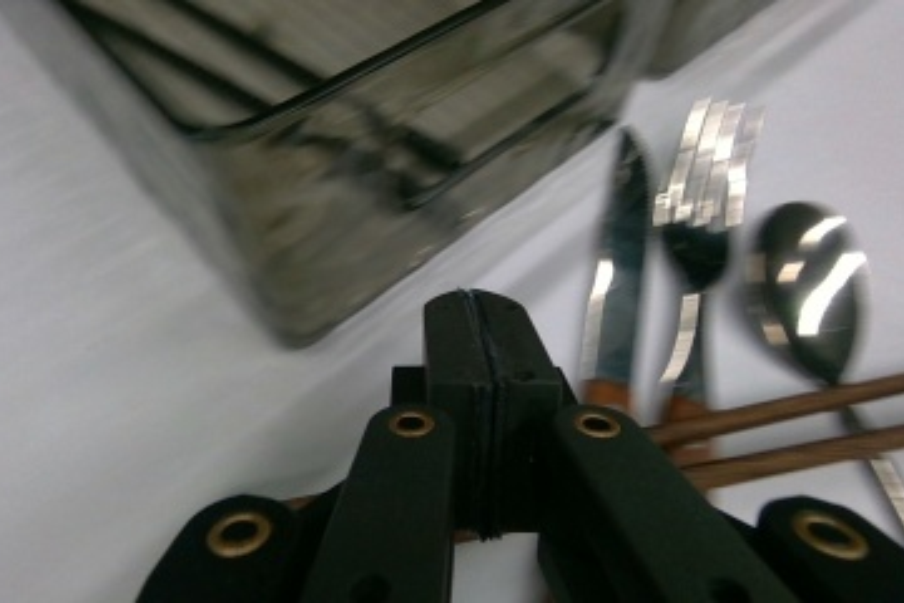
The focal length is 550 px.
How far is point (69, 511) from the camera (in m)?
0.13
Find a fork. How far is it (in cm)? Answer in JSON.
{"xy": [701, 202], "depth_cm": 18.1}
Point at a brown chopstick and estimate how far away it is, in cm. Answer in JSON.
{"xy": [764, 413], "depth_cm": 13.2}
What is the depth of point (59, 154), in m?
0.19
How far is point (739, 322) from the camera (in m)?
0.16
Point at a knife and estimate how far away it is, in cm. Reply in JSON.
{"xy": [608, 340], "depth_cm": 15.0}
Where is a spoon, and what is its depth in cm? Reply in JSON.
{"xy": [807, 260], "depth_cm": 15.0}
